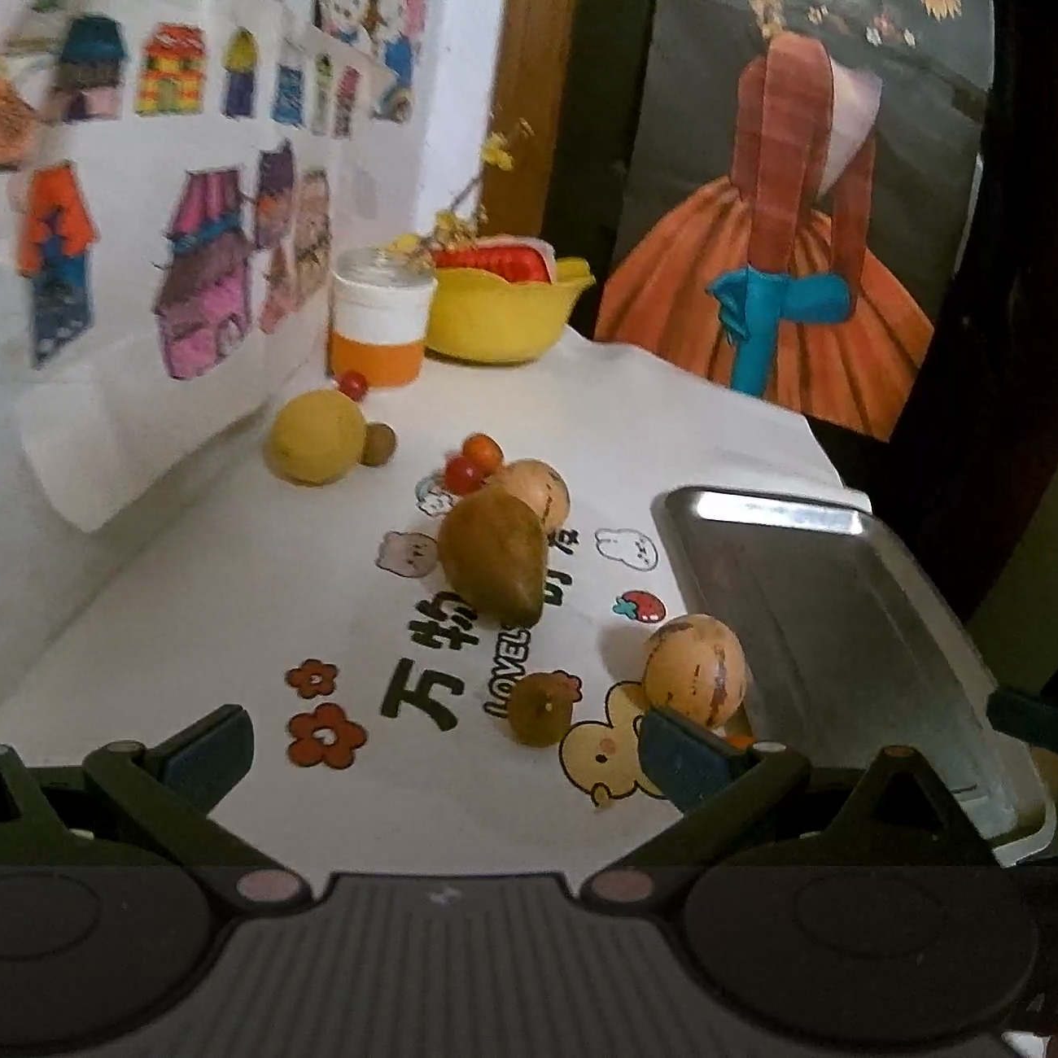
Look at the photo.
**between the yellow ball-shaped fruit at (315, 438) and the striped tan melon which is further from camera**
yellow ball-shaped fruit

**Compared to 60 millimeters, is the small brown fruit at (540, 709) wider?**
no

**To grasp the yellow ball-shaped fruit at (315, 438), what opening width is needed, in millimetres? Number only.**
58

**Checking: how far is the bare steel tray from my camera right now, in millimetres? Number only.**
320

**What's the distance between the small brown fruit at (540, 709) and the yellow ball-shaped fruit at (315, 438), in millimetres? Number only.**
207

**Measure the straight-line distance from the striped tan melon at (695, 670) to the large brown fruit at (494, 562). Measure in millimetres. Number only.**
99

